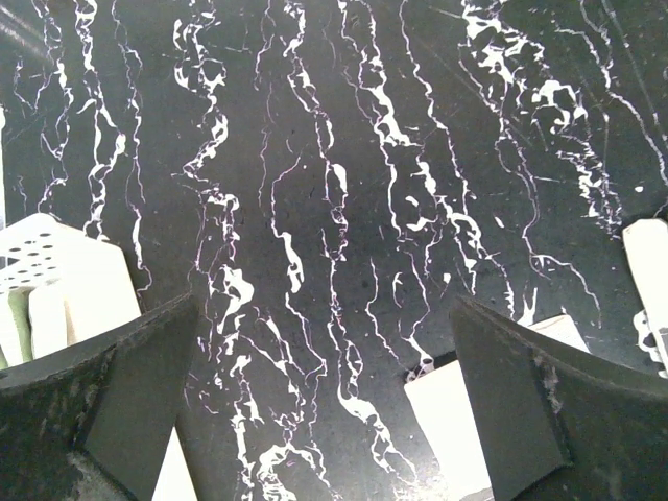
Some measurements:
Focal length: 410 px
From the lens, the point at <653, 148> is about 0.305 m away.
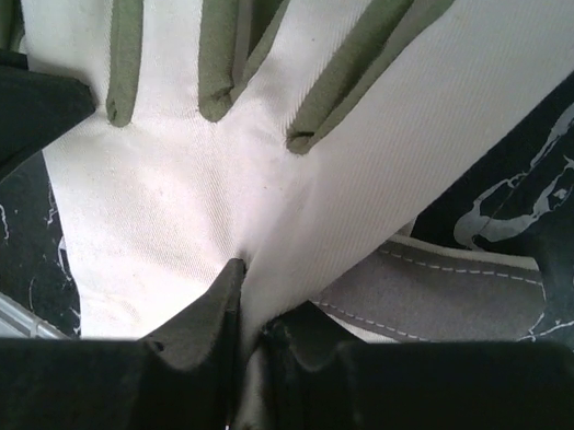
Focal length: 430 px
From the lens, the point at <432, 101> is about 0.088 m away.
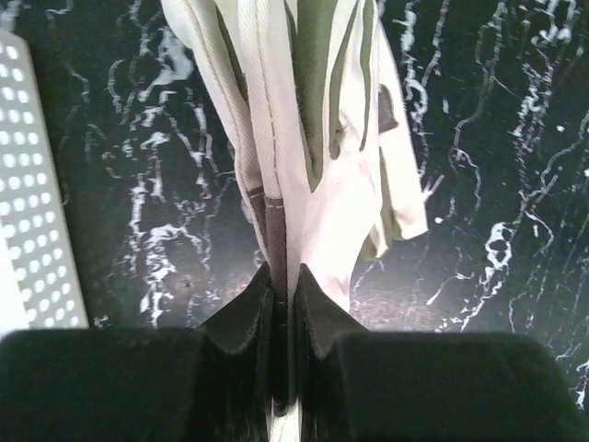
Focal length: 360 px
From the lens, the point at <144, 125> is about 0.289 m away.
